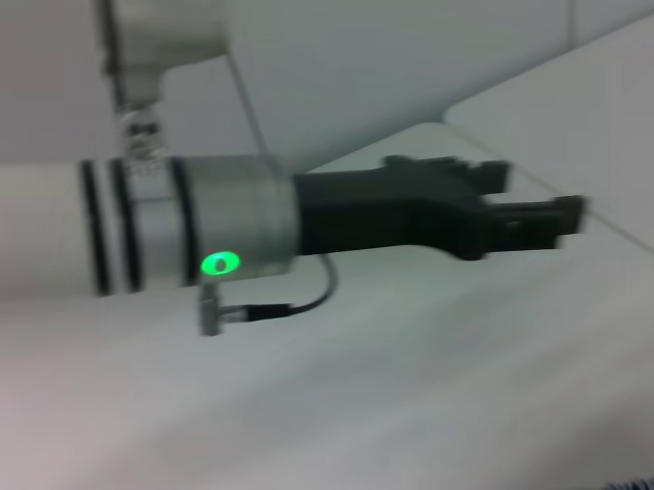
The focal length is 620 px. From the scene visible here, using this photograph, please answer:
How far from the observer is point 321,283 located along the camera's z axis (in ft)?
1.699

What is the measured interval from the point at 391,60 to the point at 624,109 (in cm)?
23.3

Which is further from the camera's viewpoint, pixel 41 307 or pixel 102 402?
pixel 41 307

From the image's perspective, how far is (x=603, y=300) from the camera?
1.440 feet

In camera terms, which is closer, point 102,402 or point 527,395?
point 527,395

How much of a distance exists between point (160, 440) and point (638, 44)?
25.42 inches

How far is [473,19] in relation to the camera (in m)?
0.648

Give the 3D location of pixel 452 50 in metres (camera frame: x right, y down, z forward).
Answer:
(0.127, -0.209, 0.661)

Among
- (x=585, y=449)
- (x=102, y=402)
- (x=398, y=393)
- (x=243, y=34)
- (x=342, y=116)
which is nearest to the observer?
(x=585, y=449)

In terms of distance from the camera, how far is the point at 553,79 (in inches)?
26.99

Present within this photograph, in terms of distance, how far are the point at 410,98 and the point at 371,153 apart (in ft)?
0.262

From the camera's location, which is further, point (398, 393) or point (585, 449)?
point (398, 393)

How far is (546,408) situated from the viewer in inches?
15.17

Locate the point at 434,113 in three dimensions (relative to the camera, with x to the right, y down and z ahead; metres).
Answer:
(0.114, -0.149, 0.696)

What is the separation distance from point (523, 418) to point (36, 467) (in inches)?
13.13

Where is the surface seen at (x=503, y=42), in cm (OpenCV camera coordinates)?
(18.6, -22.3, 68.1)

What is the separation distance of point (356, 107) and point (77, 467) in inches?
16.73

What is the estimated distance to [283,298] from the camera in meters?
0.514

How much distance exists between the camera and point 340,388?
43.2 cm

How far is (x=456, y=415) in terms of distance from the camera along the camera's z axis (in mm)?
395

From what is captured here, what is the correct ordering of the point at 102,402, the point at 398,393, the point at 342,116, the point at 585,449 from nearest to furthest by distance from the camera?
the point at 585,449 → the point at 398,393 → the point at 102,402 → the point at 342,116

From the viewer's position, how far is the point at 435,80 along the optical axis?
674mm

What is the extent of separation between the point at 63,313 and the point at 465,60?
48.0 cm
